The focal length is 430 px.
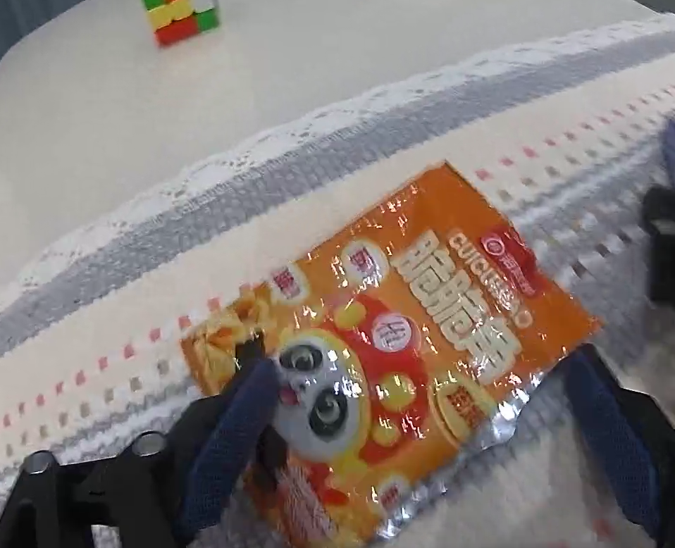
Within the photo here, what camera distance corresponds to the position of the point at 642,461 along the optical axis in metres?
0.061

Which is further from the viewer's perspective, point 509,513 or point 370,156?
point 370,156

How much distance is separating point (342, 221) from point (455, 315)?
0.201ft

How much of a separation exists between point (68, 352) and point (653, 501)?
7.39 inches

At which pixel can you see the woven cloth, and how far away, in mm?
(72,339), 151 mm

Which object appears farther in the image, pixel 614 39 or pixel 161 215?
pixel 614 39

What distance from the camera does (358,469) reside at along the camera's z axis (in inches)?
4.13

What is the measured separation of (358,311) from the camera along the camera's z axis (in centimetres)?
12.5

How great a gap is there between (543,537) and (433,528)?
29mm

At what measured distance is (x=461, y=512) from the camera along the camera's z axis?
96 mm

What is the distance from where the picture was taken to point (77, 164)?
22.7 centimetres

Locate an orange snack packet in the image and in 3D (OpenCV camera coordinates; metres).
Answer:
(385,353), at (0.013, 0.022, 0.118)

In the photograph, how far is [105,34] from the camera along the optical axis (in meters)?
0.372

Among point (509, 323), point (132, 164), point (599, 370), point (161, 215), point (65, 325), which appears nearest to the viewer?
point (599, 370)

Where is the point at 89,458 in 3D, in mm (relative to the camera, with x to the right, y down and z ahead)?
(-88, 63, 122)

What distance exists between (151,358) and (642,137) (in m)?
0.227

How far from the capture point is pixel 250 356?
0.423ft

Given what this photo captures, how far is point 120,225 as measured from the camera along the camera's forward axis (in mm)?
184

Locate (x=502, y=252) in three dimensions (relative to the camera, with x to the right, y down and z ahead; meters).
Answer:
(0.047, -0.006, 0.118)
